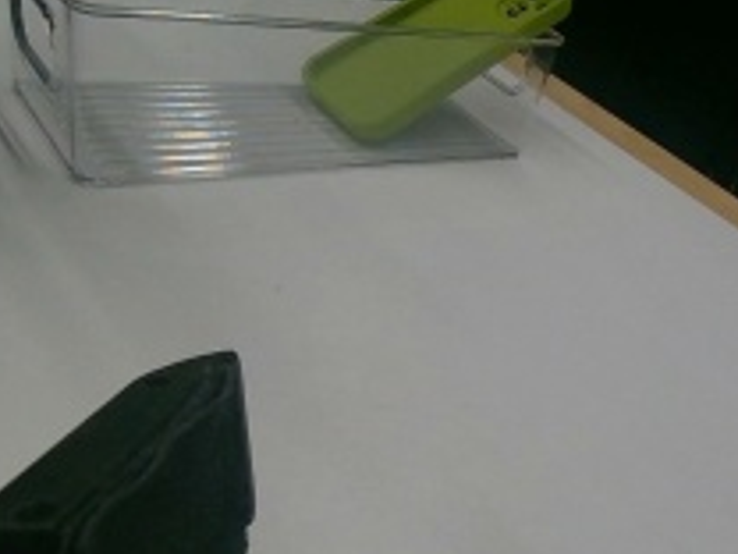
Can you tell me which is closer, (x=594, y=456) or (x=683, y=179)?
(x=594, y=456)

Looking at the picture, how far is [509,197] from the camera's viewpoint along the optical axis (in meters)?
0.42

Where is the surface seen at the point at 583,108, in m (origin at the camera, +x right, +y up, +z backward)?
(0.178, 0.140, -0.629)

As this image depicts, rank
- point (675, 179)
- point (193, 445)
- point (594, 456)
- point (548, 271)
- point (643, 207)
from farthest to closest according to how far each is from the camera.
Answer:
point (675, 179) → point (643, 207) → point (548, 271) → point (594, 456) → point (193, 445)

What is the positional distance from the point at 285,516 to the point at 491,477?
68 millimetres

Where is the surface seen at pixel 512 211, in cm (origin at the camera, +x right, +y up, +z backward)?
(7.7, 3.5, -40.8)

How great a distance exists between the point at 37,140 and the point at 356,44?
14.3 centimetres

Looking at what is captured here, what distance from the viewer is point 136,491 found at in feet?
0.22

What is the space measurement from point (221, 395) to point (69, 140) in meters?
0.28

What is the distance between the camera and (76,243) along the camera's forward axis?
30.6 cm

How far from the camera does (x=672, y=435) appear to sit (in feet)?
0.92

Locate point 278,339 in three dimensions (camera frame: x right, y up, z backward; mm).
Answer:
(-31, -23, -284)

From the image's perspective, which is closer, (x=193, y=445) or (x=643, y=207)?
(x=193, y=445)

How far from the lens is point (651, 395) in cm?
30.0

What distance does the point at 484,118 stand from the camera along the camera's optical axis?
17.72 inches

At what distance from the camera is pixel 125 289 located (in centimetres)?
28.9

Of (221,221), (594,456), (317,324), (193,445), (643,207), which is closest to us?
(193,445)

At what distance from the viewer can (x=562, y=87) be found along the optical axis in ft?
2.17

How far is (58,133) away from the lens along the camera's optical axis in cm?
34.9

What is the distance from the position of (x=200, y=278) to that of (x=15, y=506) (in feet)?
0.80

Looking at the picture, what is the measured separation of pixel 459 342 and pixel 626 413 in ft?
0.23

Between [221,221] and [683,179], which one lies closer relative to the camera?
[221,221]

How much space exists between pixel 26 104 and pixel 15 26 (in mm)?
36
